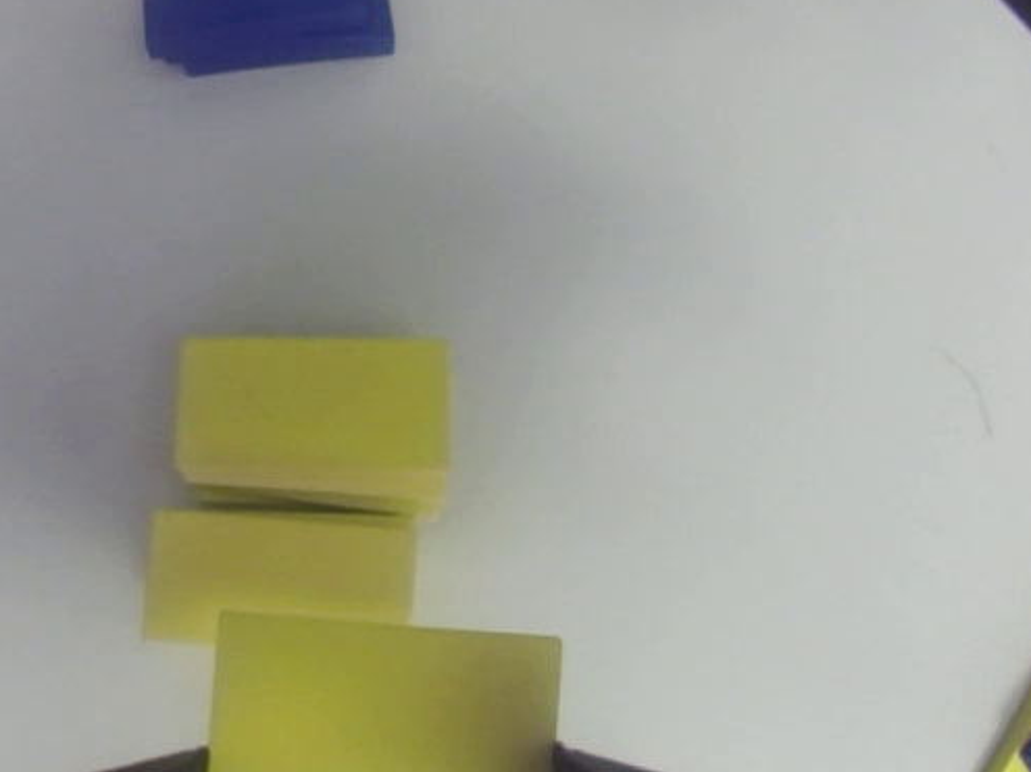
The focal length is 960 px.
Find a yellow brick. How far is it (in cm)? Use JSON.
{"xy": [388, 710], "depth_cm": 13.9}
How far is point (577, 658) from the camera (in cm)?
16.5
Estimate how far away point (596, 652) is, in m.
0.17
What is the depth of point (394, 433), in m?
0.14
